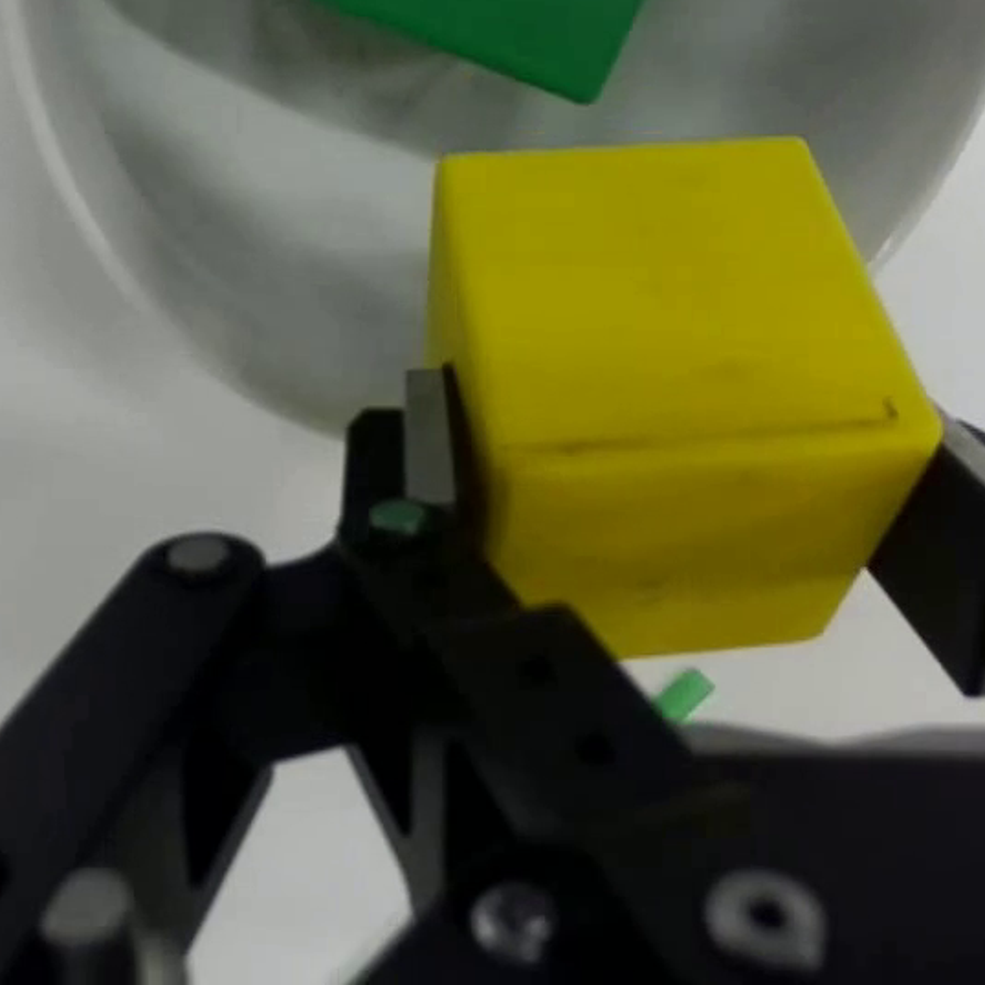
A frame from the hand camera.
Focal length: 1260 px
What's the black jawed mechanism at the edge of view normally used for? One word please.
Gripping
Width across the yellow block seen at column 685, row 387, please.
52 mm
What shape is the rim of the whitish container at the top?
Round, curved rim
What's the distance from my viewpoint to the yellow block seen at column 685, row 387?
143 mm
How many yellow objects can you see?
There is one yellow object.
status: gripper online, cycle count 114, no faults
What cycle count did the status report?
114 cycles
